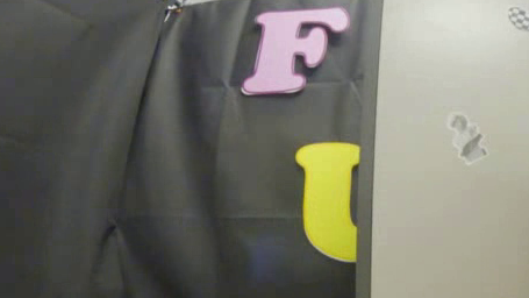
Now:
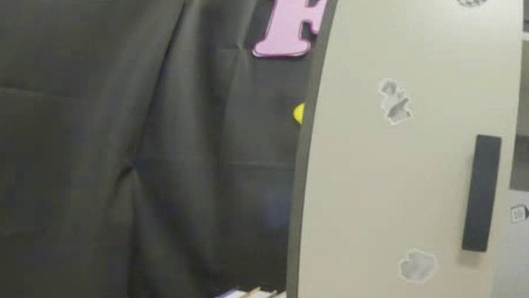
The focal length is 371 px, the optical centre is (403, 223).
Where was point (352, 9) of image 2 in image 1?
[401, 33]
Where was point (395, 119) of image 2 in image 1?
[470, 157]
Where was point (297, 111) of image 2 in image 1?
[305, 153]
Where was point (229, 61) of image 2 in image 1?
[215, 100]
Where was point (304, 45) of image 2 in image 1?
[299, 81]
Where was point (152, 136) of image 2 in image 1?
[136, 188]
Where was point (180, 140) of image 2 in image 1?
[168, 191]
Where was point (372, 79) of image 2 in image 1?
[438, 113]
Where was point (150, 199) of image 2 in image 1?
[140, 259]
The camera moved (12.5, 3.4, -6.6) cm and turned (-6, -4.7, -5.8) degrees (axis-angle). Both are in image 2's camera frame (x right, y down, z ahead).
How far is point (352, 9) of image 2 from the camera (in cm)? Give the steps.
In image 1: (401, 33)
Lens distortion: too large to triangulate
Depth by eye ≈ 42.8 cm
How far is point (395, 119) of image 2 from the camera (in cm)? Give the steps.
In image 1: (470, 157)
Lens distortion: too large to triangulate
Depth by eye ≈ 44.5 cm
